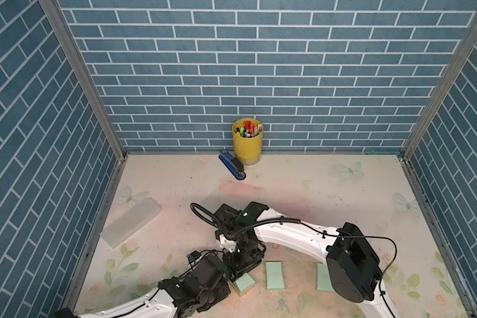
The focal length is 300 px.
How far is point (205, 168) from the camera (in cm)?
119.2
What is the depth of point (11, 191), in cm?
70.1
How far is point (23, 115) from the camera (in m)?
0.739
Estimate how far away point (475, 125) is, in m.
0.894
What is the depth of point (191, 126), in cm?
116.8
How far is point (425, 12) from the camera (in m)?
0.855
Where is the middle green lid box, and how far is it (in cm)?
(274, 271), 89.2 cm
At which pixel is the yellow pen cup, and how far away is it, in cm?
(249, 151), 114.5 cm
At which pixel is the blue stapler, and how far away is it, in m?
(231, 163), 1.150 m
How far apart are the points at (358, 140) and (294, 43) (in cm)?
50.8
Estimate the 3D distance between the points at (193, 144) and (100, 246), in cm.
51.6
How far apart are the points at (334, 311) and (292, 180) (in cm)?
48.7
